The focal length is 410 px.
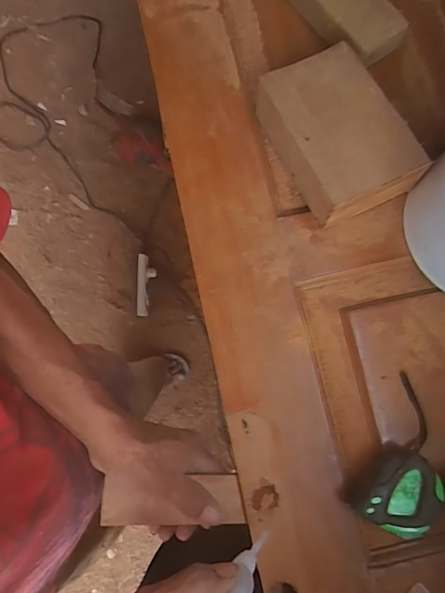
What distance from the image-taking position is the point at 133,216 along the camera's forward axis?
1339 millimetres

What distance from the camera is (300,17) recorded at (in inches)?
18.89

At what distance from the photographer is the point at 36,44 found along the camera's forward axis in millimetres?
1406

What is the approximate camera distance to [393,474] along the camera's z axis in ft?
1.193

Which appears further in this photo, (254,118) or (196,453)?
(254,118)

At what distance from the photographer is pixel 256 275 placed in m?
0.424

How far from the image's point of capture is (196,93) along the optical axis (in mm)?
474

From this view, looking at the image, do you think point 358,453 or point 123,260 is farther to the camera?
point 123,260

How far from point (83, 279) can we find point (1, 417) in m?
1.039

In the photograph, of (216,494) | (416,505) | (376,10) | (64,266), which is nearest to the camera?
(416,505)

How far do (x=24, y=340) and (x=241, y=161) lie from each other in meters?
0.285

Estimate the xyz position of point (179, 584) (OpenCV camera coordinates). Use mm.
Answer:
(-29, 193, 273)

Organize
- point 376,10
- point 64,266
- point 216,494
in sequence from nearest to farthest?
point 216,494 < point 376,10 < point 64,266

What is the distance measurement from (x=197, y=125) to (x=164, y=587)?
43.2 cm

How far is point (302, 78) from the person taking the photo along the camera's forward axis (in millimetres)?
417

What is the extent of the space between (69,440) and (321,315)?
0.285 m

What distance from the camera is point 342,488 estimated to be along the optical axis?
38.7 cm

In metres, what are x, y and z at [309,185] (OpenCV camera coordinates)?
(0.086, -0.110, 0.404)

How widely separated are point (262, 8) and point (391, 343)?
0.428 m

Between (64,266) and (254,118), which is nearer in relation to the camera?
(254,118)

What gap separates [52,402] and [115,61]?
139.8 centimetres

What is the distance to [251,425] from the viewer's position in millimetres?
399

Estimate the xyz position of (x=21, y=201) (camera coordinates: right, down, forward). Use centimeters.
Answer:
(-66.0, -31.1, 133.7)
